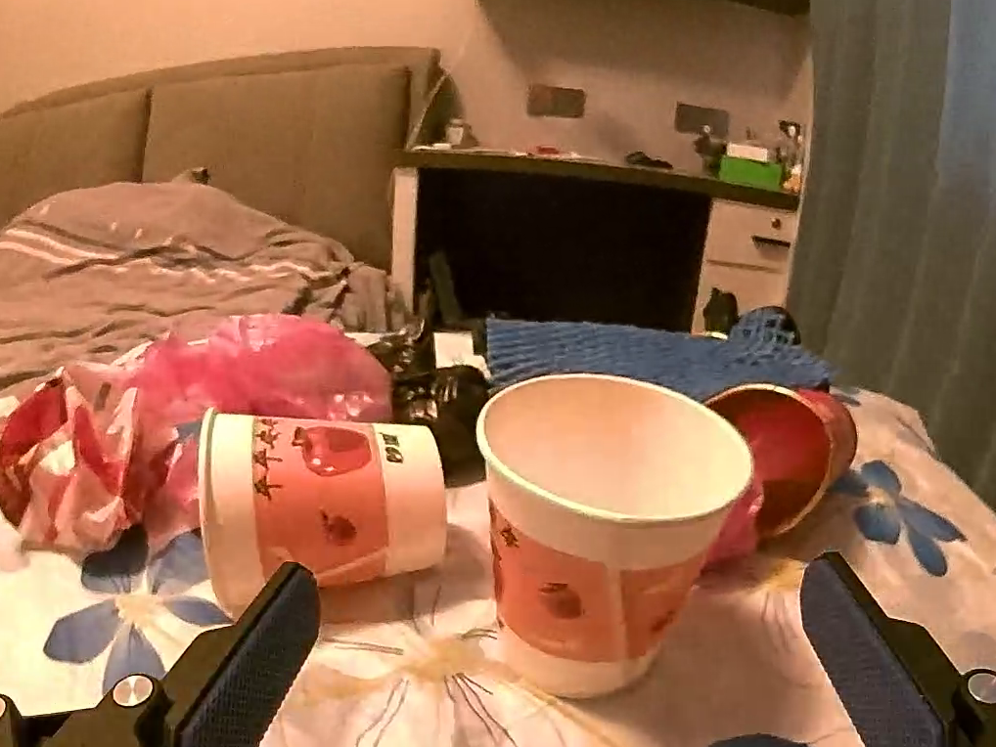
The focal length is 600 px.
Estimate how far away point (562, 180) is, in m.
1.470
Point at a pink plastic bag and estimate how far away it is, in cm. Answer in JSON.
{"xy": [246, 368], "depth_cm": 22.7}
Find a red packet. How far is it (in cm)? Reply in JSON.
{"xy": [75, 464], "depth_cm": 18.0}
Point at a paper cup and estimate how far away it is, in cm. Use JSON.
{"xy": [608, 534], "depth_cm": 12.8}
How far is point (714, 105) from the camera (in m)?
1.673
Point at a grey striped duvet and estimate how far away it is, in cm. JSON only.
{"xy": [109, 270], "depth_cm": 109.4}
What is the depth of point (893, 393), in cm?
89.7
